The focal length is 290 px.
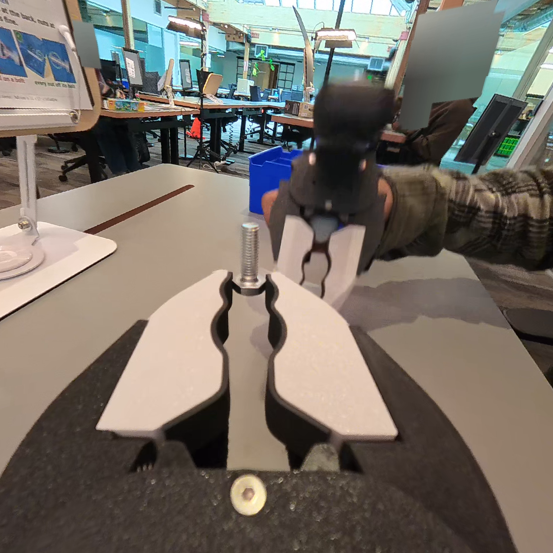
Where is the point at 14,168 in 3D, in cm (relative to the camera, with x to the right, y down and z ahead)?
(-270.5, -110.7, 282.6)

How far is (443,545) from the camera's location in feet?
0.144

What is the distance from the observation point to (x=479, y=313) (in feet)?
1.319

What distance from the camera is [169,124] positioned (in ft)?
8.554

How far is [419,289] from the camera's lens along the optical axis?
43.2 cm

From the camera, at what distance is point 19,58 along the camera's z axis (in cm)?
26.9

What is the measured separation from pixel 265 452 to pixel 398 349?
0.183 metres

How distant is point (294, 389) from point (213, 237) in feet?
1.393

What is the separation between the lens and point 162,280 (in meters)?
0.345

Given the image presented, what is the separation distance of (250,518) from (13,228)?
0.519m

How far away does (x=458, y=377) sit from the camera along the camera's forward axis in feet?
0.955

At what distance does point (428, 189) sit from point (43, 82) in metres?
0.409

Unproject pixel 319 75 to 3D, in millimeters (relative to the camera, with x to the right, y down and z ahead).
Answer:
(436, -2143, 3324)

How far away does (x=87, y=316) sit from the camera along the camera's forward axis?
0.890ft

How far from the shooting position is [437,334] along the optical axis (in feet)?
1.129

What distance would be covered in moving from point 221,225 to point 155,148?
4.682m

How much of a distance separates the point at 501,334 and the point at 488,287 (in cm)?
221.2

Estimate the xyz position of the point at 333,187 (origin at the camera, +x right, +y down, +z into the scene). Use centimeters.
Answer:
(4.5, -7.2, 24.8)
